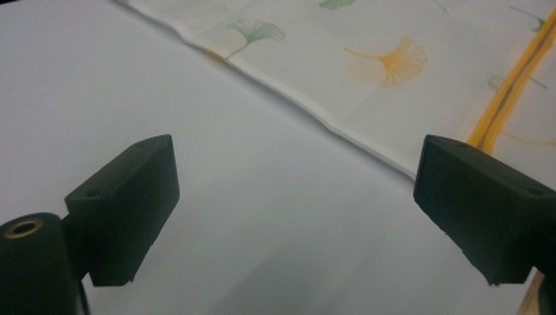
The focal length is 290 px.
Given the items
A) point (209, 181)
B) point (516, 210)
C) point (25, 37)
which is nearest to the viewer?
point (516, 210)

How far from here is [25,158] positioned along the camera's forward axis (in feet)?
0.564

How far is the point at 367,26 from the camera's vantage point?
0.872 feet

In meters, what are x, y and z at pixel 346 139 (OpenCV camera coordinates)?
(0.044, -0.012, 0.183)

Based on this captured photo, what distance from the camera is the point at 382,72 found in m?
0.224

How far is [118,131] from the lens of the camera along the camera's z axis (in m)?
0.187

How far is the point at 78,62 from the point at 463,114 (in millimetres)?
306

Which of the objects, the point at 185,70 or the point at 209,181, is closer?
the point at 209,181

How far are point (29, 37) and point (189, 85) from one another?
17.9 centimetres

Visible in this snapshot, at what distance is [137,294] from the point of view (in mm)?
120

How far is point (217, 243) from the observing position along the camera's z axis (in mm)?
136

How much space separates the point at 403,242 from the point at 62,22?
356 millimetres

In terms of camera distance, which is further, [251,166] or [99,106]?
[99,106]

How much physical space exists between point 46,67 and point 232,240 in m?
0.229

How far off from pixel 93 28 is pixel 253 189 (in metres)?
0.250

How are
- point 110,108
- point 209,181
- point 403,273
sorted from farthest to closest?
1. point 110,108
2. point 209,181
3. point 403,273

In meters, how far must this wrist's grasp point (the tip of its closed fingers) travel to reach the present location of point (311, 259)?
0.057

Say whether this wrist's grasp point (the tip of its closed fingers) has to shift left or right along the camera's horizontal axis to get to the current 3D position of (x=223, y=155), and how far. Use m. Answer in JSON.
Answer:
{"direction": "left", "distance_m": 0.038}

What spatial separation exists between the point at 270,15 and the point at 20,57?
22.3cm

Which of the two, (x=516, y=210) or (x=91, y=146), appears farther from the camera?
(x=91, y=146)

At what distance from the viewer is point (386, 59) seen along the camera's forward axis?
0.771 feet

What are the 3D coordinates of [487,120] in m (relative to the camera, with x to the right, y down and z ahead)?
(0.143, -0.026, 0.193)

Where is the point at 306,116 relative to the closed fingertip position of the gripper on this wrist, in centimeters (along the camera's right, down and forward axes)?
(1.5, -2.4, 8.9)

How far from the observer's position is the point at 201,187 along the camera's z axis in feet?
0.516

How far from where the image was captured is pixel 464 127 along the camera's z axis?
18.8 centimetres

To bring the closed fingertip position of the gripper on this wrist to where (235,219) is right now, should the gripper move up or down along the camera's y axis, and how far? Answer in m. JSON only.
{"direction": "down", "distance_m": 0.036}

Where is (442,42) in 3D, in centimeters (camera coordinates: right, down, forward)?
(15.0, -10.5, 25.8)
